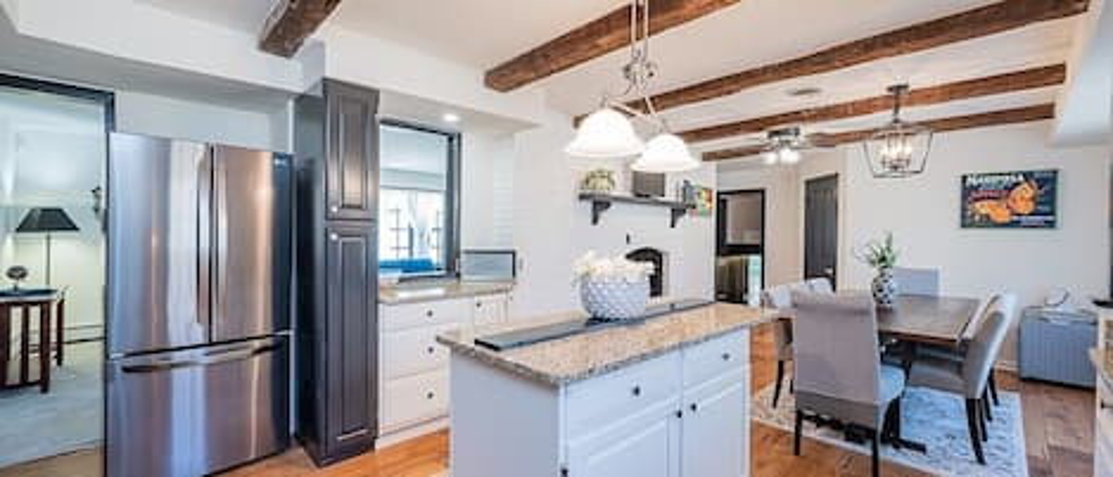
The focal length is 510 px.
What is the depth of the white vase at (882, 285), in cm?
365.4
